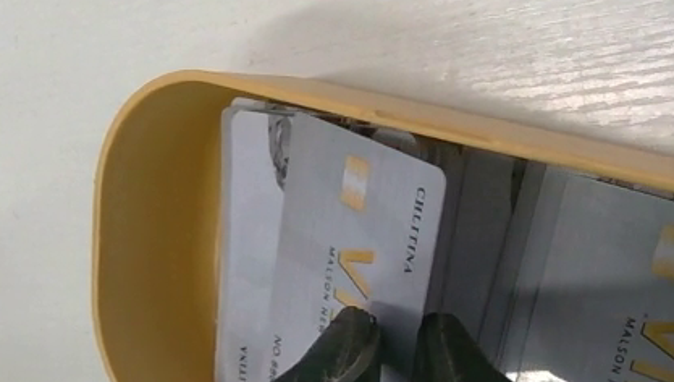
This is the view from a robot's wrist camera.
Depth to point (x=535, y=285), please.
It's roughly 15.5 centimetres from the lens.
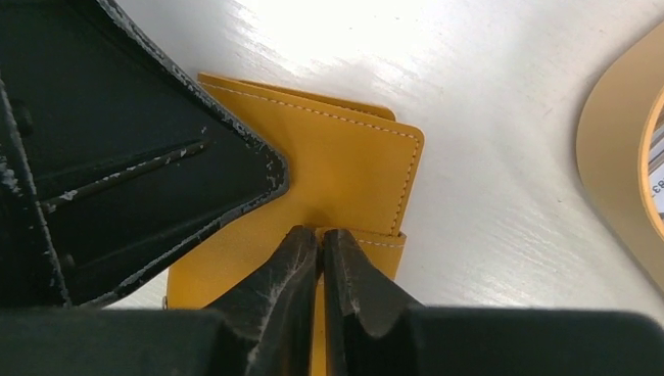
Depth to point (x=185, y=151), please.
It's roughly 10.9 centimetres from the lens.
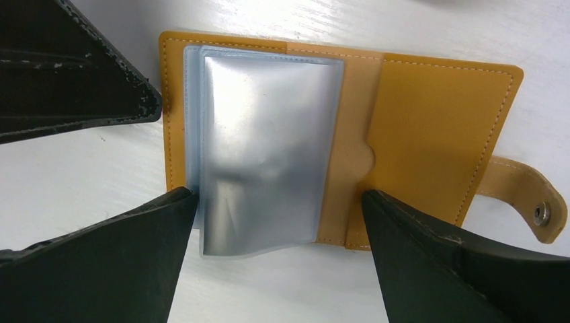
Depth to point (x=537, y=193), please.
It's roughly 13.2 centimetres from the lens.
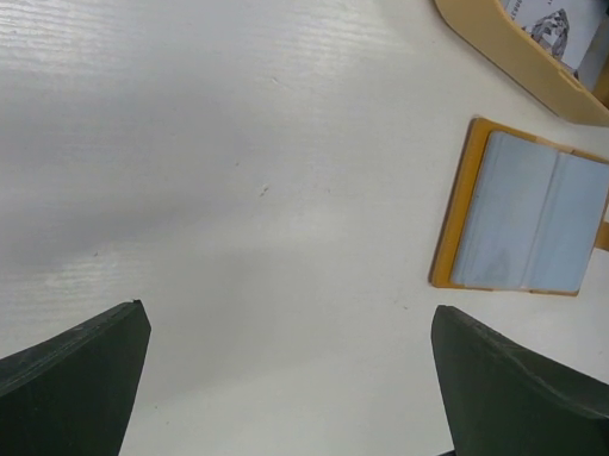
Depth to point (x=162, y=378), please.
It's roughly 23.9 centimetres from the lens.
